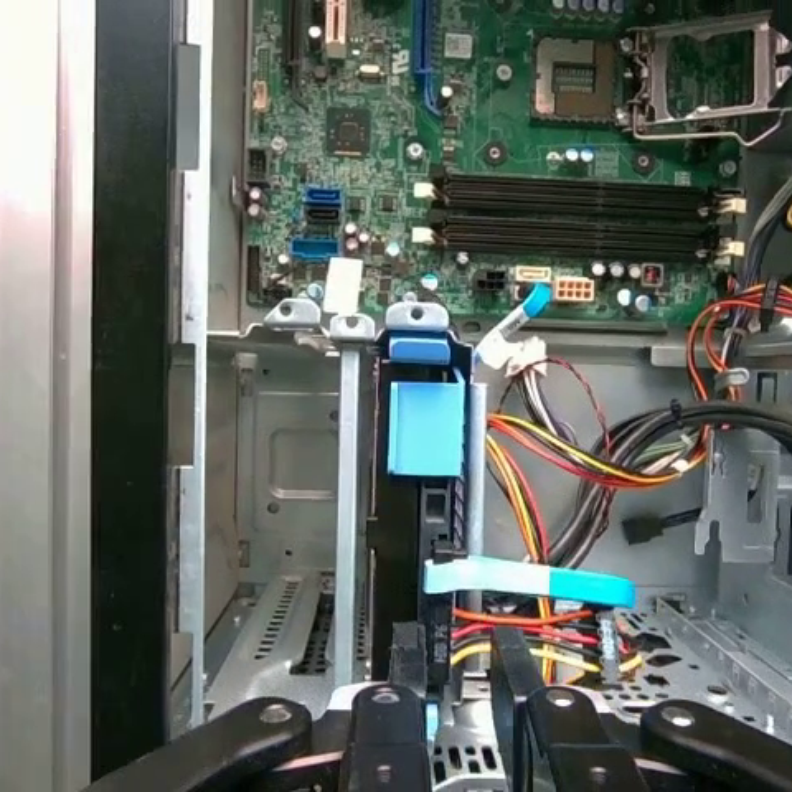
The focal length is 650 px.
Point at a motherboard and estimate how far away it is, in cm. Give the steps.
Pixel: (444, 144)
Edge pixels: (248, 146), (738, 165)
Size in pixels = sqrt((738 - 248)^2 + (165 - 146)^2) = 490 px
Real size ≈ 24.2 cm
Distance = focal length * real size / size in pixels = 650 * 24.2 / 490 = 32.1 cm
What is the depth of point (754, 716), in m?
0.234
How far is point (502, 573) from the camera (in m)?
0.179
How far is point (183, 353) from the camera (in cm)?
16.8
